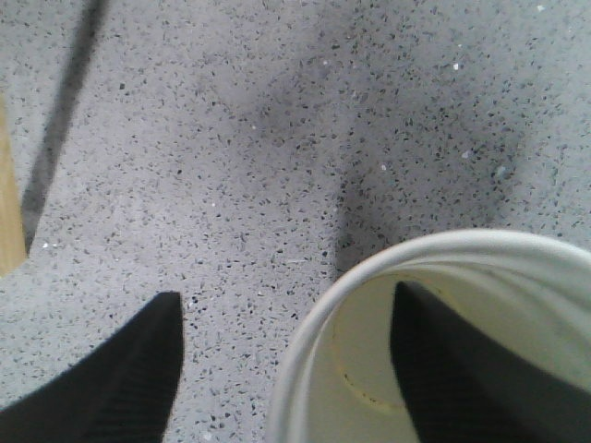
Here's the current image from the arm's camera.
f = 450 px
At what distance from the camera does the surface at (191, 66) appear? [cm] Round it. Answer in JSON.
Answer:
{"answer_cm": 24}
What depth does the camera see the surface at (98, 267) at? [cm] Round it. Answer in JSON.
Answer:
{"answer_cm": 23}
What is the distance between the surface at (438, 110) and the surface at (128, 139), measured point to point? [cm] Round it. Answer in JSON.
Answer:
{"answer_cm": 16}
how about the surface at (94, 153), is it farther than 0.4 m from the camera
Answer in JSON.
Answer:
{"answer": false}
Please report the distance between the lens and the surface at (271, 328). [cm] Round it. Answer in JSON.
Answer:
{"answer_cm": 22}
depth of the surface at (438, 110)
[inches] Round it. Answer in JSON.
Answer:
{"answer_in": 9}
